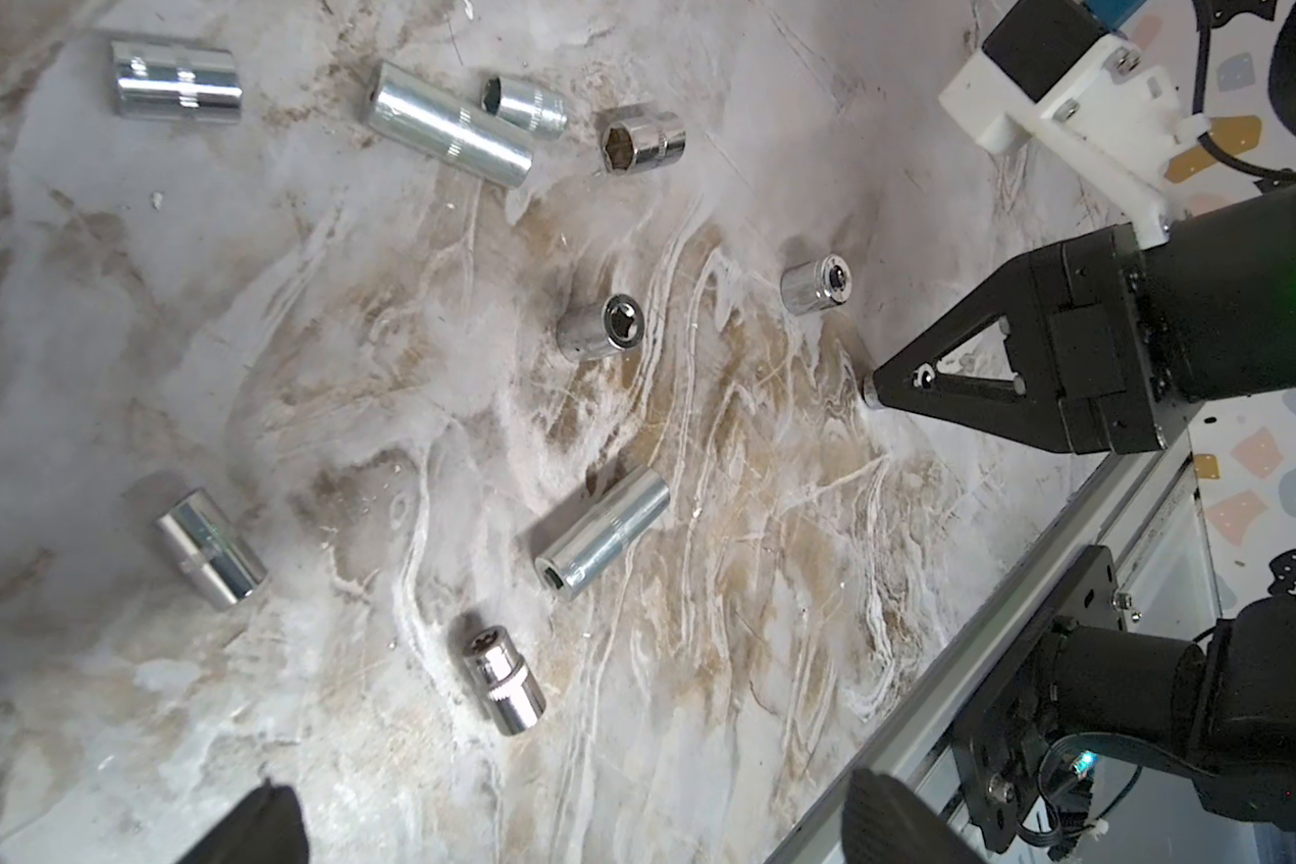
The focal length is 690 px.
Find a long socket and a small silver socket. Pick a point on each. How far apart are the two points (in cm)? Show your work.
Long socket: at (631, 505), depth: about 21.9 cm
Small silver socket: at (496, 662), depth: about 19.2 cm
Difference across the image: about 5.5 cm
Depth difference = 21.9 - 19.2 = 2.7 cm
Straight-line distance = sqrt(difference across the image^2 + depth difference^2) = sqrt(5.5^2 + 2.7^2) = 6.1 cm
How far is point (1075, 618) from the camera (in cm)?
39.6
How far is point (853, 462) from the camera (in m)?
0.31
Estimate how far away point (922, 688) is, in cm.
33.1
